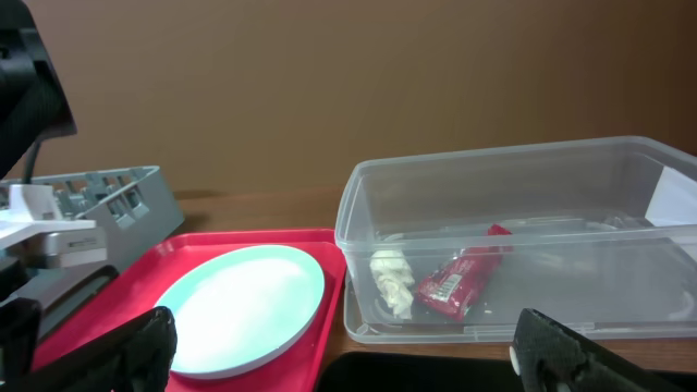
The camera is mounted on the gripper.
<question>How much space is there between your fingertips and the plate at (243, 303)?</question>
<answer>32.0 cm.</answer>
<question>how far till the fingertips are even with the red snack wrapper at (449, 290)</question>
<answer>15.8 cm.</answer>
<question>Which way to the red snack wrapper at (449, 290) from the tool tip, left or right?</question>
<answer>Right.</answer>
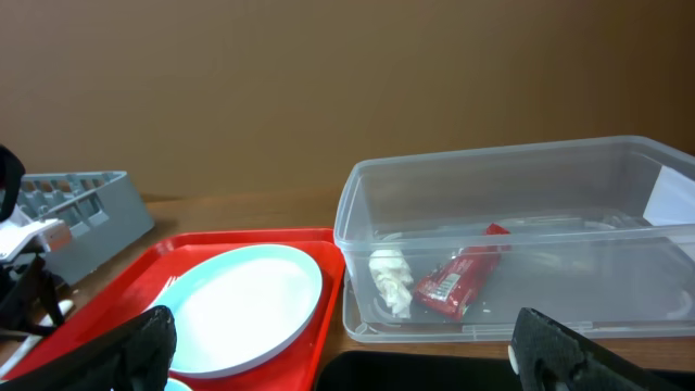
<question>How much space is there between your fingertips and the red snack wrapper at (447, 289)?</question>
<answer>21.4 cm.</answer>
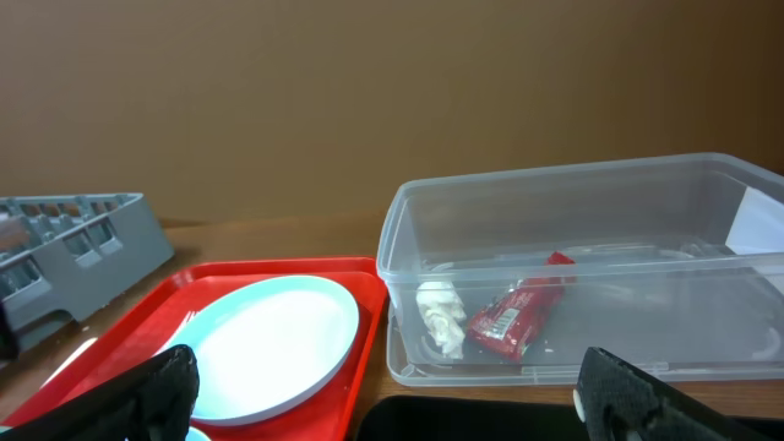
<question>How much space is there between your fingertips and the red snack wrapper at (505, 326)?</question>
<answer>21.3 cm.</answer>
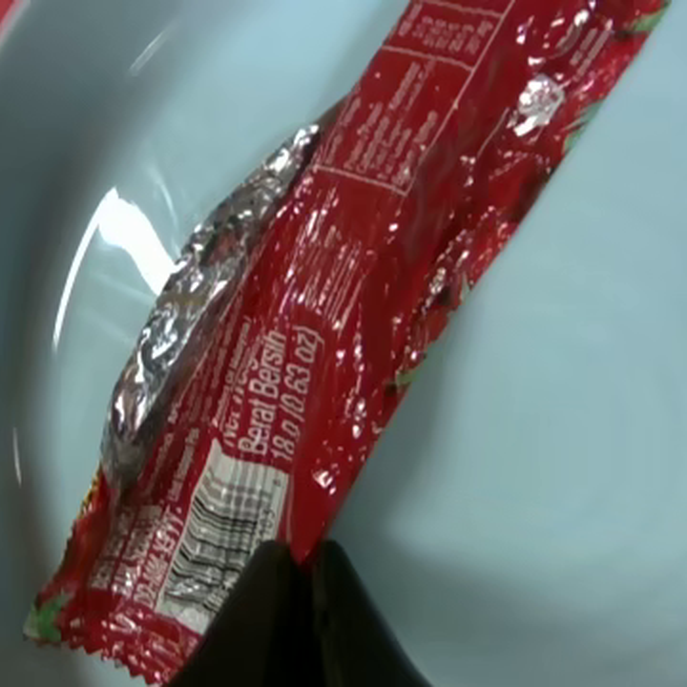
<question>How much space is there between your fingertips and the red snack wrapper at (493, 73)?</question>
<answer>7.9 cm.</answer>
